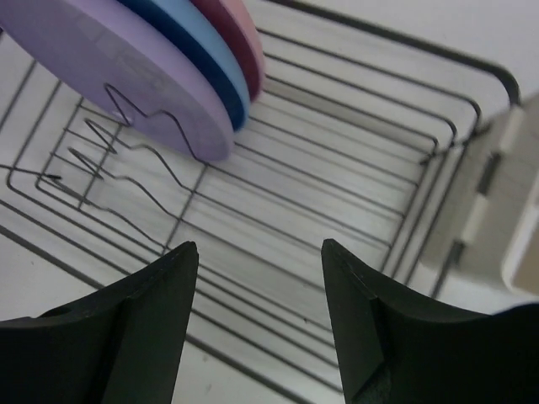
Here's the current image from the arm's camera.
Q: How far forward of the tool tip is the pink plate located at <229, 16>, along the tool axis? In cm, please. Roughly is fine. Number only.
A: 14
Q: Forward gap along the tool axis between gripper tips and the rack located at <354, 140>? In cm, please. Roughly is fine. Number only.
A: 18
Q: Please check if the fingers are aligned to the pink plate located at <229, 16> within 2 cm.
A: no
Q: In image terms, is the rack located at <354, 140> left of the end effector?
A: no
